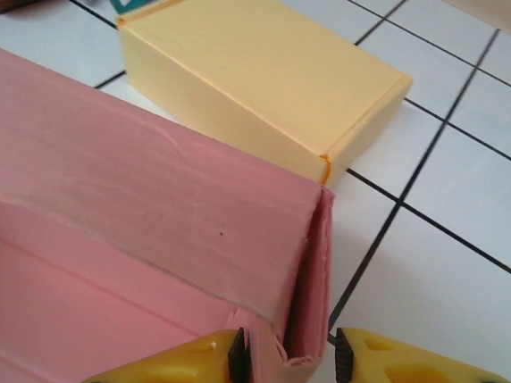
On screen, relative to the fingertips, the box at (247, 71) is higher.
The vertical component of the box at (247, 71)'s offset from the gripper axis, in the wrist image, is 5.8 centimeters up.
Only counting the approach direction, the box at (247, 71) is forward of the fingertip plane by 14.3 centimeters.
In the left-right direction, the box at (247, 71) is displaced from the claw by 2.3 centimeters to the left.
